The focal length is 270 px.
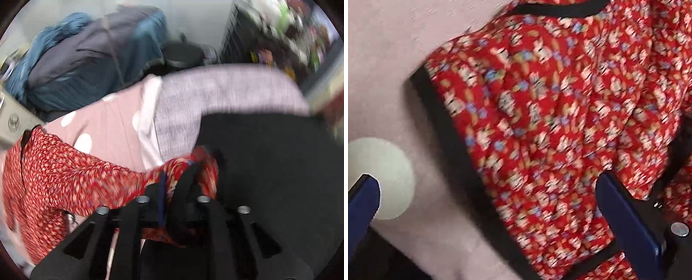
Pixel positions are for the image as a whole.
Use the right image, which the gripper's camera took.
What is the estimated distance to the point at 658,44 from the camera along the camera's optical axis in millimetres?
235

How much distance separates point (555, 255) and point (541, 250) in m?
0.015

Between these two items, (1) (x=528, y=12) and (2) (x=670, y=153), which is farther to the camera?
(2) (x=670, y=153)

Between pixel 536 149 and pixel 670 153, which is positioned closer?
pixel 536 149

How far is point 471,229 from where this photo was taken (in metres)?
0.215

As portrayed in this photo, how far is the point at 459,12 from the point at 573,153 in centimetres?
14.7

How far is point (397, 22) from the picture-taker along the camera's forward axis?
183 mm

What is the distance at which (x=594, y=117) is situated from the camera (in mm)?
220

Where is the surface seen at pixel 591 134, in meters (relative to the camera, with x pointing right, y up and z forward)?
(0.060, 0.004, 0.221)

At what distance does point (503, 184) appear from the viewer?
0.625 feet

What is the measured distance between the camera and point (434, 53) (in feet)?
0.592

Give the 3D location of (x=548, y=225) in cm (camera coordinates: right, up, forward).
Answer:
(2.4, -7.1, 21.5)

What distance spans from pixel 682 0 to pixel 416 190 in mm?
315

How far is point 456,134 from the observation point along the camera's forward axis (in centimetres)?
17.7

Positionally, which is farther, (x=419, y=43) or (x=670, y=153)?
(x=670, y=153)

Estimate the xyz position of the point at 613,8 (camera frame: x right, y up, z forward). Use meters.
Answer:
(0.088, 0.115, 0.214)

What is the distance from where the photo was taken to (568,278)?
227 millimetres

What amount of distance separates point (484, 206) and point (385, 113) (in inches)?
4.05

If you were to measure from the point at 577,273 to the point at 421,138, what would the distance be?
0.184 m

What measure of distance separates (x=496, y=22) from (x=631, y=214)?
0.170 meters

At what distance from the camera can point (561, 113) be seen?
7.65 inches
